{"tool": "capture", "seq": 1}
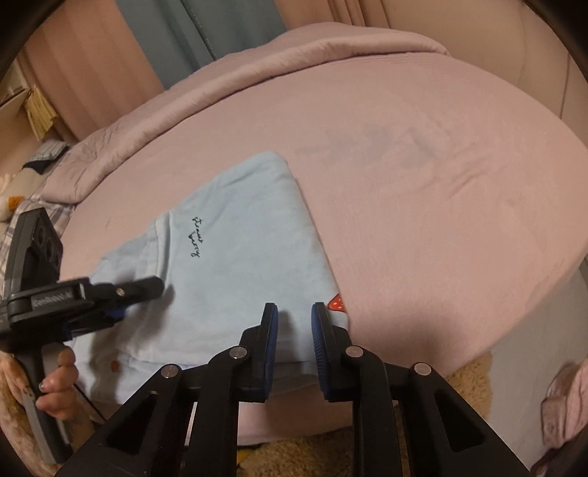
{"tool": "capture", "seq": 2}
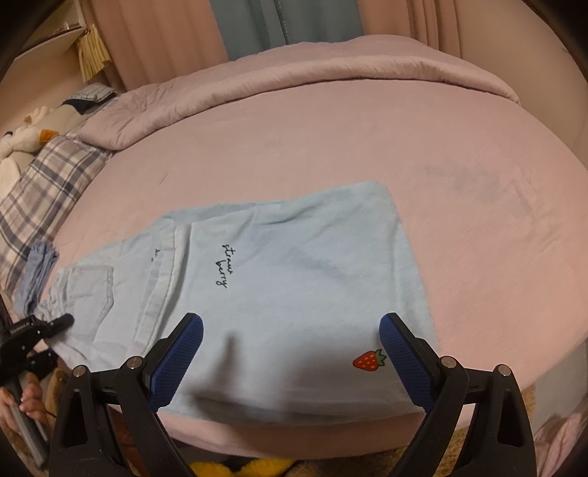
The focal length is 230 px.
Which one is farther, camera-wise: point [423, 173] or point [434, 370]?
Point [423, 173]
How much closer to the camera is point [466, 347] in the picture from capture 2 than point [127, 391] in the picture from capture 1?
2.2 centimeters
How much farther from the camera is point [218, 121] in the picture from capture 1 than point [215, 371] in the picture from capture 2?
25.2 centimeters
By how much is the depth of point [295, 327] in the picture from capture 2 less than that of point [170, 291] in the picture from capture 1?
2.4 centimeters
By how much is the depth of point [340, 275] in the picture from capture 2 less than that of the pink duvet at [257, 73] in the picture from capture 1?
30.2 centimeters
